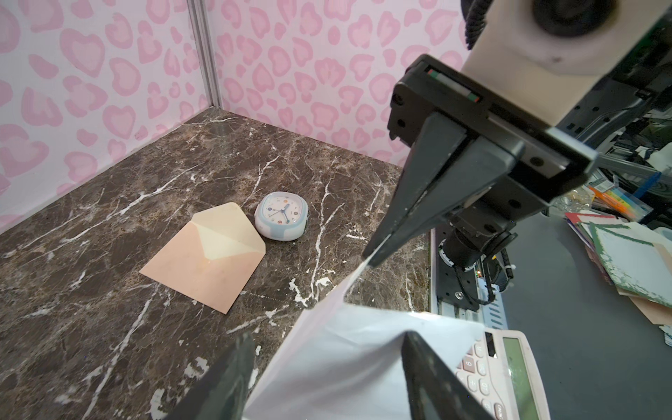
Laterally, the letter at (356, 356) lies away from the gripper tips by 1.3 centimetres right.
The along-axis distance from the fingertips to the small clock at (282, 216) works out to 33.3 centimetres.
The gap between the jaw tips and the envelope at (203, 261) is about 37.0 centimetres.
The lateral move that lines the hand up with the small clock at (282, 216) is 8.0 centimetres left.
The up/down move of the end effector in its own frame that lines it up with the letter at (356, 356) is 0.8 centimetres down.
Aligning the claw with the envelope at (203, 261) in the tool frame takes 20.5 centimetres left and 16.5 centimetres down.
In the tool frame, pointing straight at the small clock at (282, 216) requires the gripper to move down.
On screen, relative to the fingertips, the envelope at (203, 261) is higher.
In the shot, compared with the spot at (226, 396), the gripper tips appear higher.
